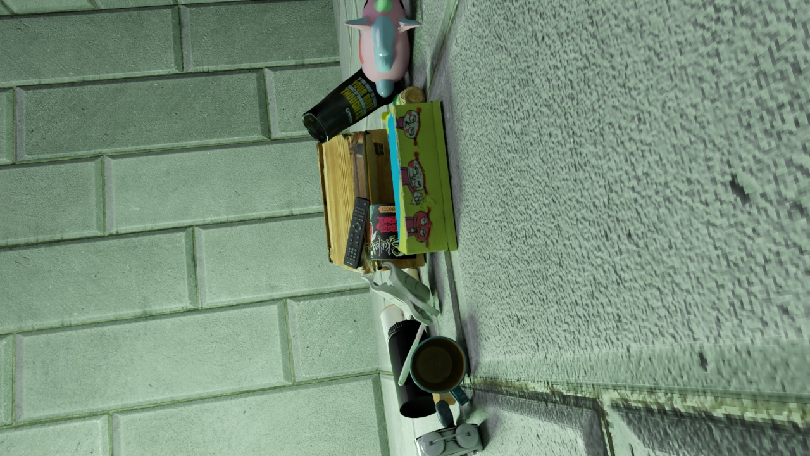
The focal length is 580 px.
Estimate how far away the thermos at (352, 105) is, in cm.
113.5
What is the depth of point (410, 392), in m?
1.127
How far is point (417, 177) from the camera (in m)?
0.841
